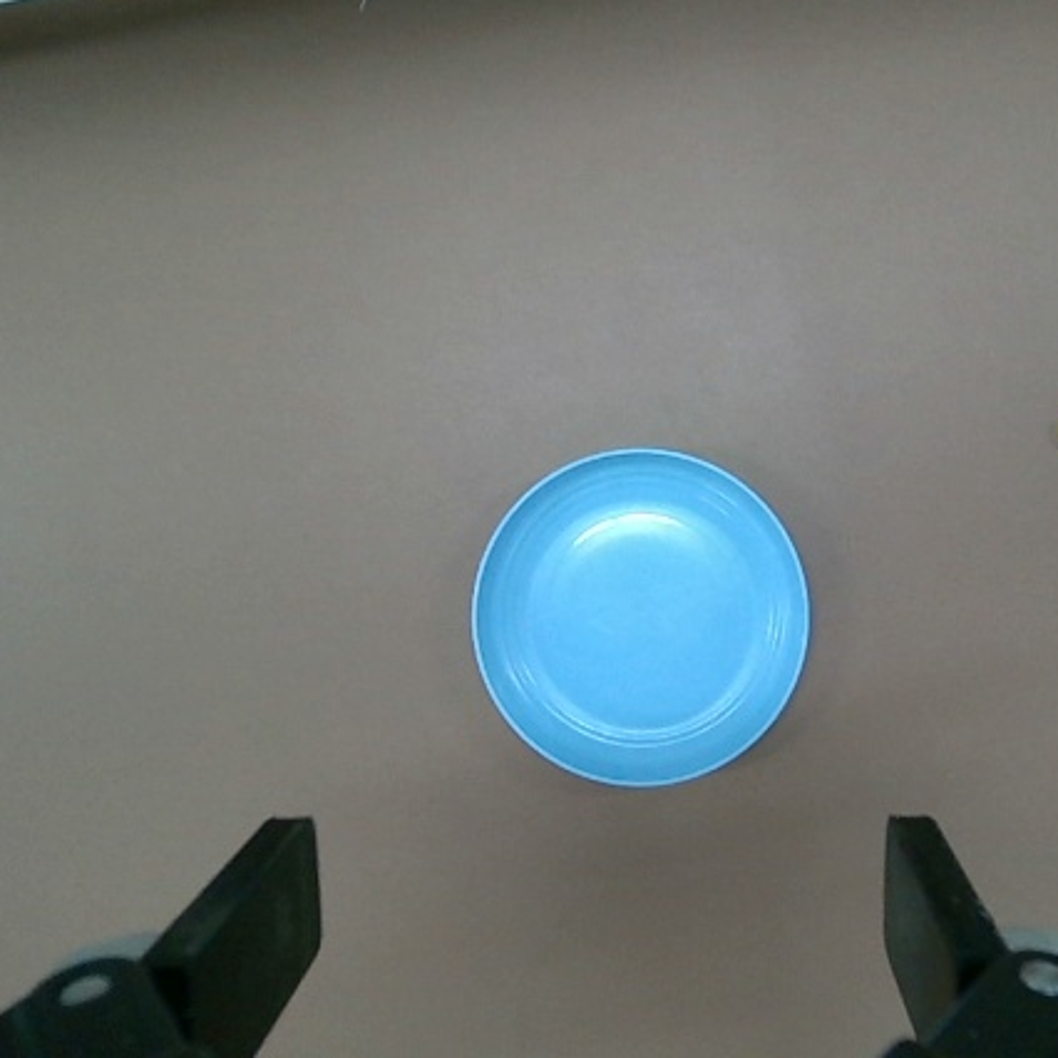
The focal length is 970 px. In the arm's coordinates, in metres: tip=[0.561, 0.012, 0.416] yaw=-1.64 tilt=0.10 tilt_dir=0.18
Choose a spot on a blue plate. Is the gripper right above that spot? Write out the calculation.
Blue plate: at (639, 612)
Spot straight below the gripper: (667, 579)
Gap right in the picture ~ -0.018 m
Gap up in the picture ~ -0.020 m
Picture right, in the arm's axes = (cos(yaw), sin(yaw)) = (cos(-1.64), sin(-1.64)) = (-0.069, -0.998)
Picture up, in the arm's axes = (-sin(yaw), cos(yaw)) = (0.998, -0.069)
Move = gap right * picture right + gap up * picture up = -0.018 * (-0.069, -0.998) + (-0.020) * (0.998, -0.069) = (-0.019, 0.019) m
New position = tip + move = (0.561, 0.012) + (-0.019, 0.019) = (0.542, 0.031) m
Length of the move = sqrt((-0.019)**2 + 0.019**2) = 0.027 m
Lined up (within 0.02 m)? 0.027 >= 0.02, so no
